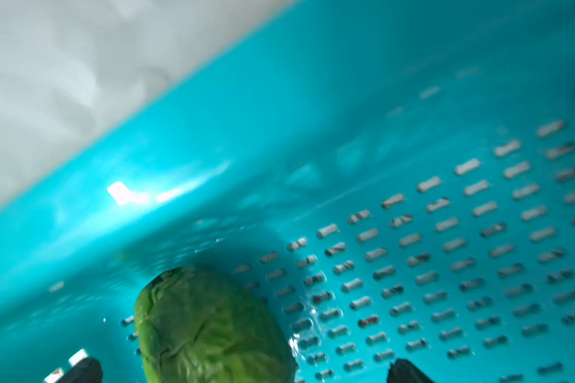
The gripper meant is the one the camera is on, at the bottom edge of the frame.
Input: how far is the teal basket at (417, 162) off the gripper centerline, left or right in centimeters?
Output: Right: 7.2 cm
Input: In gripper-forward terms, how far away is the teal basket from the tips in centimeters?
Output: About 5.5 cm
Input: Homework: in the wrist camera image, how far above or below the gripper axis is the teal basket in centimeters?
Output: Up: 4.7 cm
